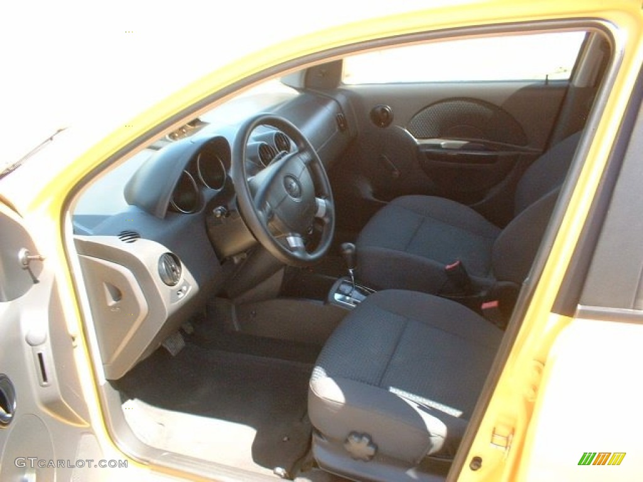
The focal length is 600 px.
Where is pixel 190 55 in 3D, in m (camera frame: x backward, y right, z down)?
(-1.22, -0.27, -0.38)

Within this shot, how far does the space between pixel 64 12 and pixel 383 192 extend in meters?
3.18

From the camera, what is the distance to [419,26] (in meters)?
1.06

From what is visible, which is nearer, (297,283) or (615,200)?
(615,200)

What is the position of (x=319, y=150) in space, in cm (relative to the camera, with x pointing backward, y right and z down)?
(-287, -1, -43)

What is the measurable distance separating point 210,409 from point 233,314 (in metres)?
0.38

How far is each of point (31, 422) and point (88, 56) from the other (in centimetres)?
218

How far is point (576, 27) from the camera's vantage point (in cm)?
100

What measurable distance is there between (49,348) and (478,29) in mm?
1134

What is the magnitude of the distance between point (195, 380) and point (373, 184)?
1601 mm

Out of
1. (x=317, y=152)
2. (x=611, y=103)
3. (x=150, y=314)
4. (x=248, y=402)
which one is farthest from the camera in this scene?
(x=317, y=152)

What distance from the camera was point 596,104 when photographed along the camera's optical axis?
0.99 meters

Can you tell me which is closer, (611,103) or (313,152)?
(611,103)

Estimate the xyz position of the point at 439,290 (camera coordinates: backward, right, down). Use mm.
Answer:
(-2277, 453, 189)

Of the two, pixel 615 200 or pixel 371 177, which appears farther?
pixel 371 177

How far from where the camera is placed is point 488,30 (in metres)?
1.03

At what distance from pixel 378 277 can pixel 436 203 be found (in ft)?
2.04

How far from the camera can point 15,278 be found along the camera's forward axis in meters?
1.34

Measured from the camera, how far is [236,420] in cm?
202

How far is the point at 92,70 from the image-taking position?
2.11m

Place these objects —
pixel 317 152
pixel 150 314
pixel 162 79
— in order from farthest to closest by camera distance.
pixel 317 152, pixel 150 314, pixel 162 79

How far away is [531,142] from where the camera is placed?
3010mm

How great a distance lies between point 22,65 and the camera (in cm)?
441
